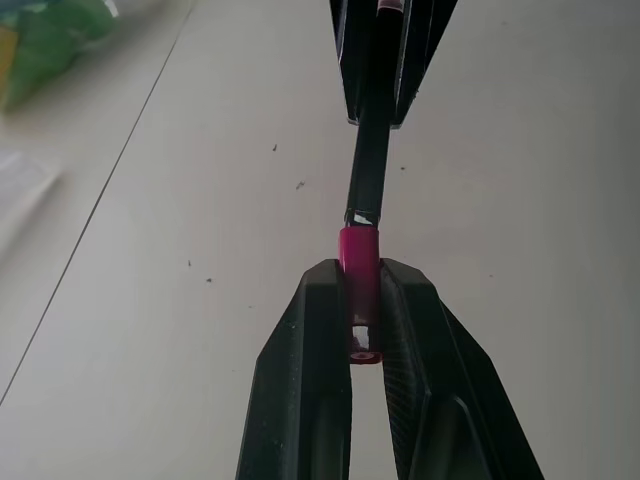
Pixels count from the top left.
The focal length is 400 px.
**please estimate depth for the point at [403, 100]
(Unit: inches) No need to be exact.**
4 inches

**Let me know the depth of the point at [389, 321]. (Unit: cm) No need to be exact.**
8 centimeters

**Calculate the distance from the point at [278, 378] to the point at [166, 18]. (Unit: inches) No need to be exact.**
19 inches

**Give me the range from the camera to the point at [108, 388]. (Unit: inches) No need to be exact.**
7 inches

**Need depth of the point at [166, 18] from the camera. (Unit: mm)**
431 millimeters

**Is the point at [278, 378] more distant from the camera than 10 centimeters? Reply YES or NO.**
NO

